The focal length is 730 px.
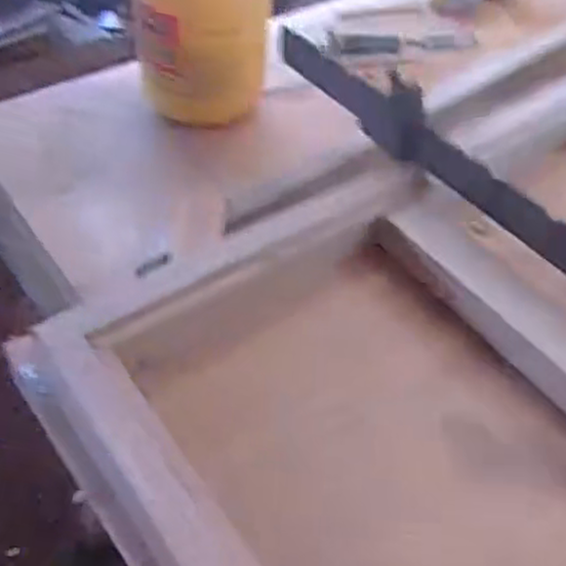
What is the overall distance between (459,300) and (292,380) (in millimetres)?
149

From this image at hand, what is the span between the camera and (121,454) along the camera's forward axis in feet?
1.476

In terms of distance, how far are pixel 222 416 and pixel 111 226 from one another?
356mm

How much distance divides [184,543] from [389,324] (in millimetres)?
239

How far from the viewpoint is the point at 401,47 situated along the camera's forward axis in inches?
41.13

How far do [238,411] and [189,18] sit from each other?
52.8cm

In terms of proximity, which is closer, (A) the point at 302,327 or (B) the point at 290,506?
(B) the point at 290,506

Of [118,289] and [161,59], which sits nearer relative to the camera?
[118,289]

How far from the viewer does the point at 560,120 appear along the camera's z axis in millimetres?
748

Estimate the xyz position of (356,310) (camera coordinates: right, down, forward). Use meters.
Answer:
(0.057, 0.022, 0.571)

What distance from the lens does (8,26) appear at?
2.365 m

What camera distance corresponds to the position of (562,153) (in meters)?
0.749

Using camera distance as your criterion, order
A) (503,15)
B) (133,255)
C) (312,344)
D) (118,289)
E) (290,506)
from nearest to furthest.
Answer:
(290,506) < (312,344) < (118,289) < (133,255) < (503,15)

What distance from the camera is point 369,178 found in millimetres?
655

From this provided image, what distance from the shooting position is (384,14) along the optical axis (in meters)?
1.231

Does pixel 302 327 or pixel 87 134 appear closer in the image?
pixel 302 327

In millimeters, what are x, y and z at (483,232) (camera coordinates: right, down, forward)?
(179, -44, 662)

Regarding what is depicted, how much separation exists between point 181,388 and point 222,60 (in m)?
0.511

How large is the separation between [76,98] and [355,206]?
0.541 metres

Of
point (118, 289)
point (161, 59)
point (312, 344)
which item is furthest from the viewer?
point (161, 59)

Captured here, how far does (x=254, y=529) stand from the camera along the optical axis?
1.589 ft

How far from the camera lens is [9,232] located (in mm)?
822

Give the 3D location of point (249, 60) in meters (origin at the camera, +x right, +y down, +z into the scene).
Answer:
(-0.041, -0.270, 0.906)
